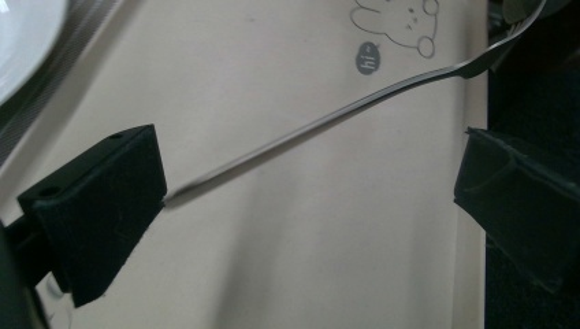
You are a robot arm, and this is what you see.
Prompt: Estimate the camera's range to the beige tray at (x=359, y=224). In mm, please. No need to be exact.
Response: Close to 176mm.

